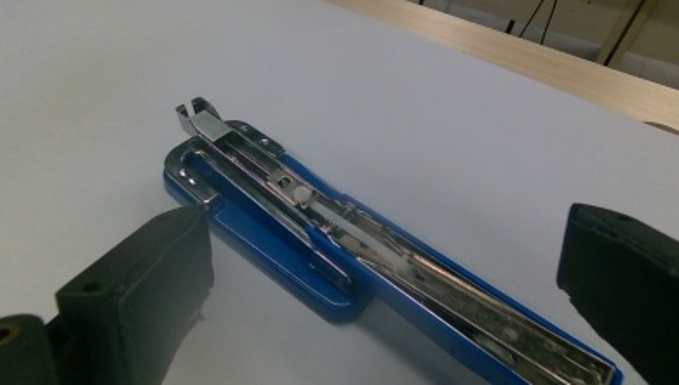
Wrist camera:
Q: The stapler at (329, 237) is less than 10 centimetres from camera, true?
A: No
Q: Tell me how far into the scene the surface at (326, 246) sits, measured from the camera. Measure in centimeters. Just the number.
A: 15.2
Q: The surface at (296, 105) or the surface at (93, 9), farther from camera?
A: surface at (93, 9)
